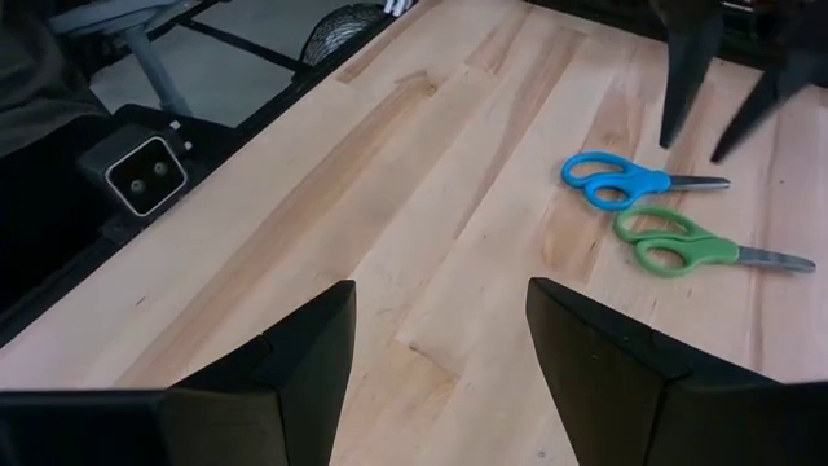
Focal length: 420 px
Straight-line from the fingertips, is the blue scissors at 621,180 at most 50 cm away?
Yes
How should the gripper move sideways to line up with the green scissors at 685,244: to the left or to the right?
Right
